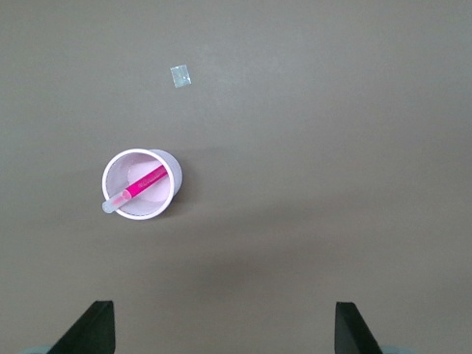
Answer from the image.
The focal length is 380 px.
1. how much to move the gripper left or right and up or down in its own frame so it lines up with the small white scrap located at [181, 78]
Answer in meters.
0.090 m to the left, then 0.160 m up
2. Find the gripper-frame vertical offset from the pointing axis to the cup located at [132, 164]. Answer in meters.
0.037 m up
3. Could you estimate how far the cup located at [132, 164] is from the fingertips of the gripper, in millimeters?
405 mm
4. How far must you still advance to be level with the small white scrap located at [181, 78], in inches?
15.6 in
